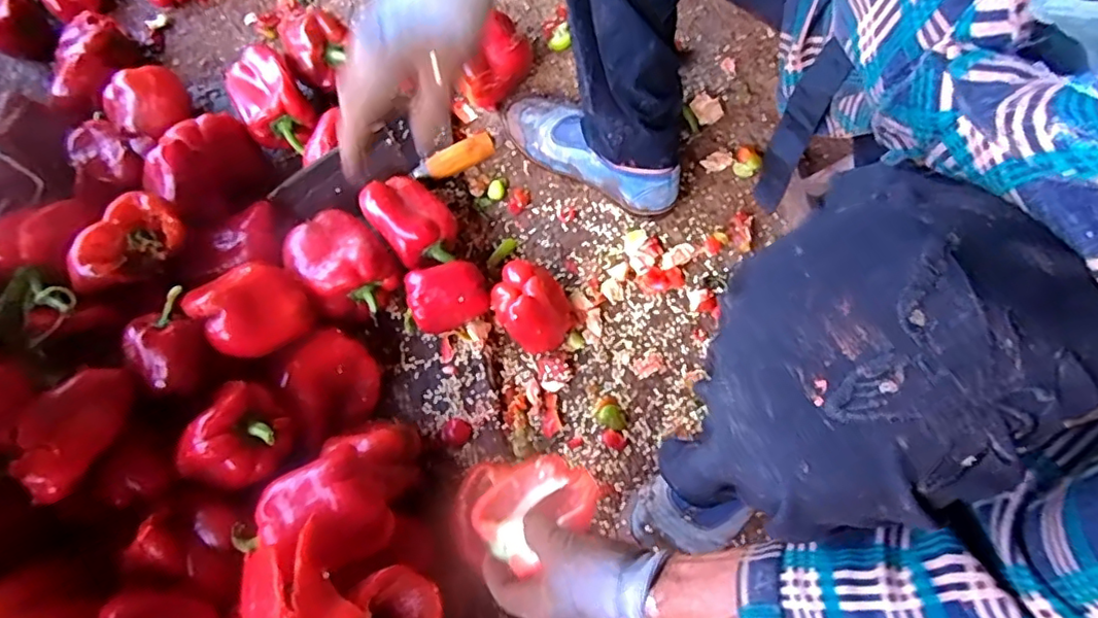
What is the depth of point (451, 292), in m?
0.624
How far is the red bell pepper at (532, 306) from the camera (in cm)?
65.5
